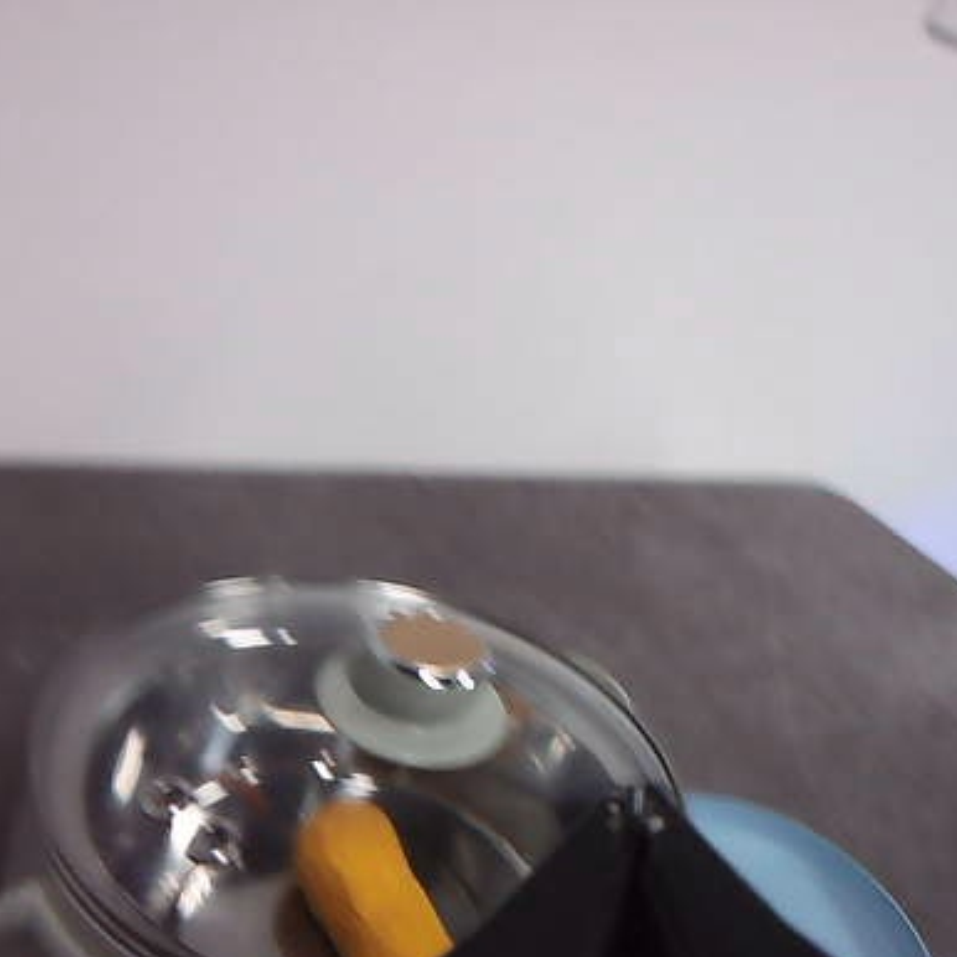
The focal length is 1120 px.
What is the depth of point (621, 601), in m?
0.882
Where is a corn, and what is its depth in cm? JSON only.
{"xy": [358, 881], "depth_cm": 42.6}
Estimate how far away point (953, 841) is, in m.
0.752
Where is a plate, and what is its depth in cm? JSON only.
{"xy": [809, 881], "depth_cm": 65.5}
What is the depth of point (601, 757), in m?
0.494
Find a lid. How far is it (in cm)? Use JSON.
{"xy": [199, 730], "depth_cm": 45.2}
